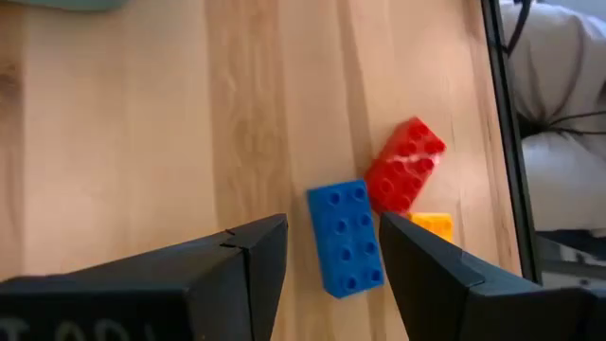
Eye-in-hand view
how far to the red block near (402, 166) from the fingertips
Answer: Around 100 mm to the red block near (402, 166).
I need the distance between the fingertips and the yellow block near (434, 222).
Answer: 110 mm.
Is the gripper's aim off the blue block near (339, 205) by no more than 10 mm?
Answer: No.
